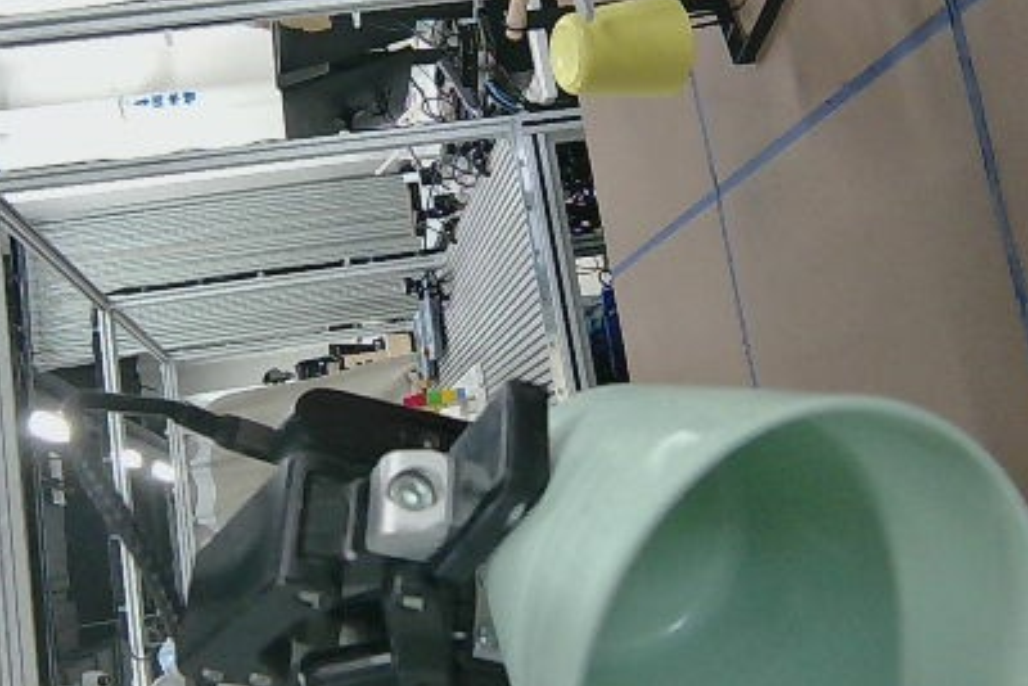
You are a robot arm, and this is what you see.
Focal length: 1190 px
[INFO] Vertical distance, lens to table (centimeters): 36
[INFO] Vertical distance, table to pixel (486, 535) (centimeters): 33
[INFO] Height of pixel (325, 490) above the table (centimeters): 36
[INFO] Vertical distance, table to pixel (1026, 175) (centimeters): 0
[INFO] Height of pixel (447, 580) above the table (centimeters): 34
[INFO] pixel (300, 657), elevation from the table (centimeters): 38
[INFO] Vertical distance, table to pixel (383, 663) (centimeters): 36
